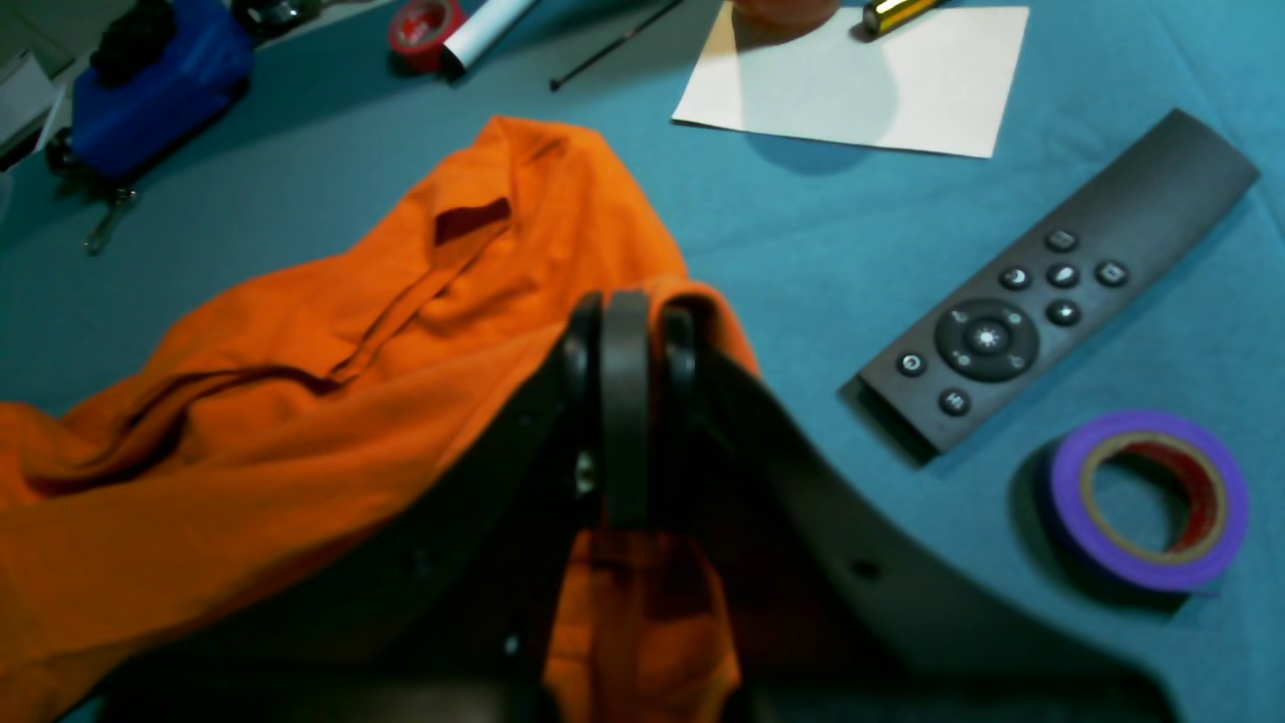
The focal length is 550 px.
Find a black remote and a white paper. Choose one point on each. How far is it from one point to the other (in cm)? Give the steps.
Black remote: pixel (1054, 291), depth ≈ 18.5 cm
White paper: pixel (862, 79), depth ≈ 24.7 cm
Difference in the image plane ≈ 11.1 cm
Depth difference = 24.7 - 18.5 = 6.2 cm
Distance = √(difference in the image plane² + depth difference²) = √(11.1² + 6.2²) = 12.7 cm
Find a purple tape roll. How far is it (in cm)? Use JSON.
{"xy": [1149, 497], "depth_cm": 16.9}
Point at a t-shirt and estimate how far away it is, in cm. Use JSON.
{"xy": [302, 382], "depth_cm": 25.0}
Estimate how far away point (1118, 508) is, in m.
0.170
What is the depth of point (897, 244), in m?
0.218
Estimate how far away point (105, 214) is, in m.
0.355
